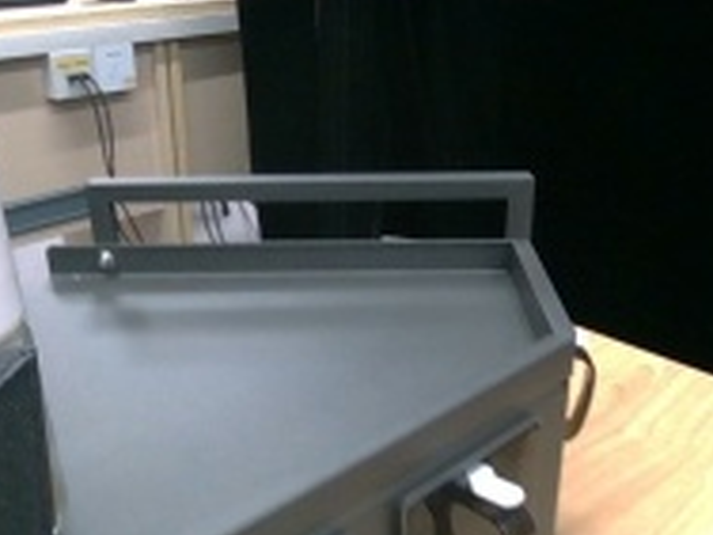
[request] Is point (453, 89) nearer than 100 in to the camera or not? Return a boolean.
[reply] true
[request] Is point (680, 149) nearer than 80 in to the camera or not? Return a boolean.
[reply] true
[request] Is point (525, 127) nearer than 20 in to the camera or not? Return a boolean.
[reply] false
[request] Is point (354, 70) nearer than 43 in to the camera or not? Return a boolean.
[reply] false
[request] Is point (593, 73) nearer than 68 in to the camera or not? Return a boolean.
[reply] true
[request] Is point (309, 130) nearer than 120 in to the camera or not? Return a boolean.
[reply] true
